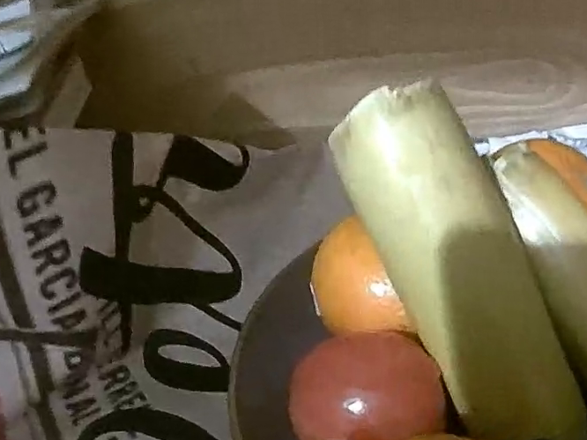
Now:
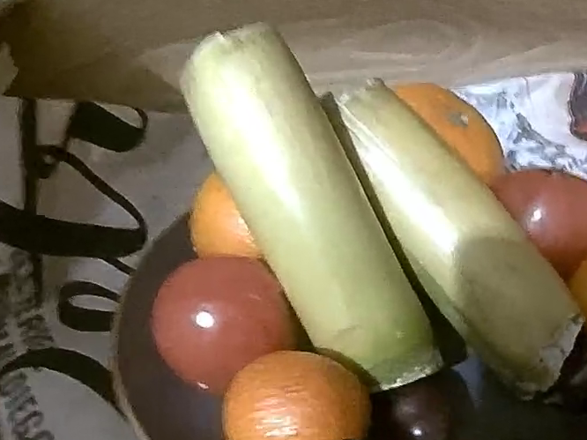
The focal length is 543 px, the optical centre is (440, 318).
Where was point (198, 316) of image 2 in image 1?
[348, 401]
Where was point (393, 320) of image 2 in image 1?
[554, 407]
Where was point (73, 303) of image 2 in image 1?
[162, 354]
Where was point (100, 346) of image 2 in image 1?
[204, 410]
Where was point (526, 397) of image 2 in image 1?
out of view
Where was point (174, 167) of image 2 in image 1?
[271, 206]
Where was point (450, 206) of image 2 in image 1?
out of view
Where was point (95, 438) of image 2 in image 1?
out of view
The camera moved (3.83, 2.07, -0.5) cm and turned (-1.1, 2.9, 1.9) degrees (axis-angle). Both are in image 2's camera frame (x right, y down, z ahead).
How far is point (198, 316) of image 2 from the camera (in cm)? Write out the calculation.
In image 1: (348, 401)
Lens distortion: too large to triangulate
Depth by eye ≈ 13.6 cm
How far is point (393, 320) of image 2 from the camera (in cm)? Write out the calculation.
In image 1: (554, 407)
Lens distortion: small
Without the rotation = (554, 407) rotated by (1.1, -2.9, -1.9) degrees = (528, 392)
Shift in x = 528 - 393 = 135 px
Pixels from centre = 528 - 440 = 88 px
Depth = (focal length * move right - pixels from centre * move ahead) / shift = (543 * 3.83 - 88 * (-0.5)) / 135 = (2079.69 - (-44)) / 135 = 2123.69 / 135 = 15.7 cm
